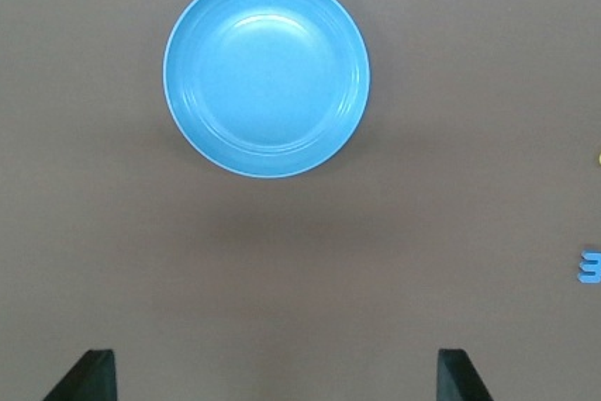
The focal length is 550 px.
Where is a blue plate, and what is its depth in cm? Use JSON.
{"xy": [266, 56], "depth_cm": 53.7}
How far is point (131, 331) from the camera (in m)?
0.62
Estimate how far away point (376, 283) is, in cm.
60.9
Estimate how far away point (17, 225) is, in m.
0.58
